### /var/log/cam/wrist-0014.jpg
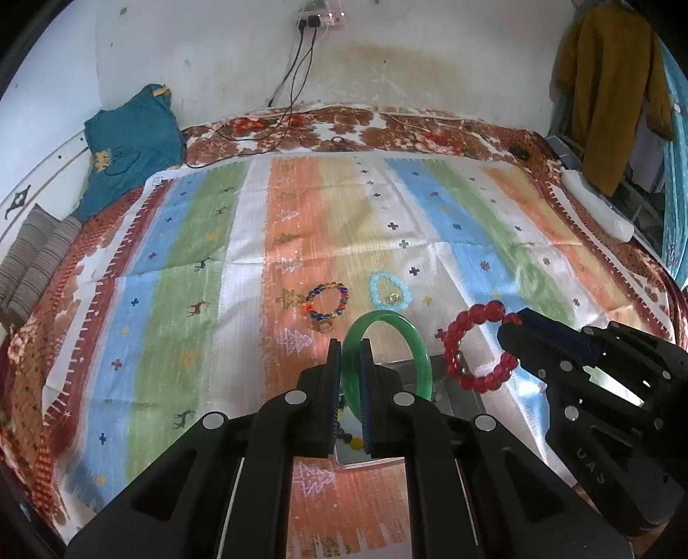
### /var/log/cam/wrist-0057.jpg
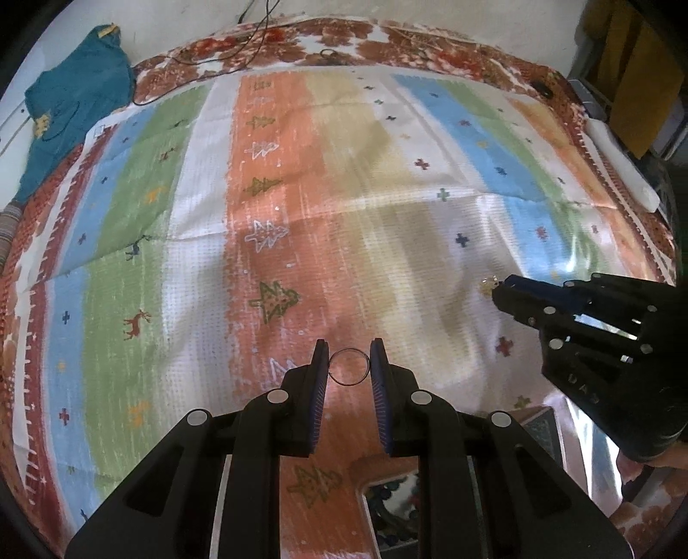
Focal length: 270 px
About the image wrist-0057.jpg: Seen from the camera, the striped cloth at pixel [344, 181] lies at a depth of 26.9 cm.
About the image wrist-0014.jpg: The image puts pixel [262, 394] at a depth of 26.1 cm.
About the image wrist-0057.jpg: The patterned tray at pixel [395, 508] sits 14.4 cm from the camera.
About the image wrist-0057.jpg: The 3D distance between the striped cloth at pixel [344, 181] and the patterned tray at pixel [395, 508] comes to 30.9 cm.
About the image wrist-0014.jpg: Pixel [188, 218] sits 47.0 cm from the camera.
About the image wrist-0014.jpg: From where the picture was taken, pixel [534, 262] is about 44.5 cm away.
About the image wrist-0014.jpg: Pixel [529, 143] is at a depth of 82.6 cm.
